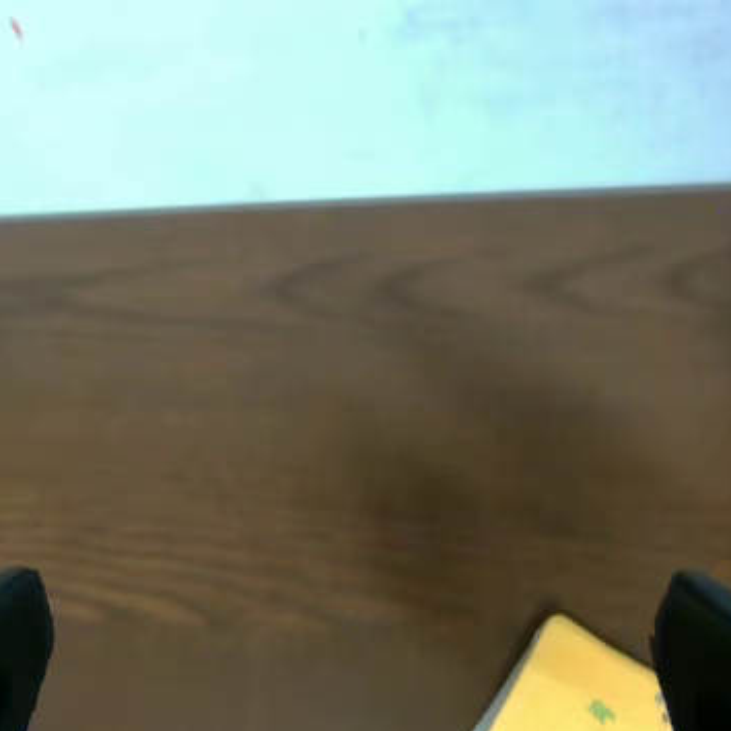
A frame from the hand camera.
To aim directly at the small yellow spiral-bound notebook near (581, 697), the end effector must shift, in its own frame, down.
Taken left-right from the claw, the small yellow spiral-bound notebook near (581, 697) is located 11.2 cm to the right.
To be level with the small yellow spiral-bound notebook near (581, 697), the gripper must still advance 14.5 cm.
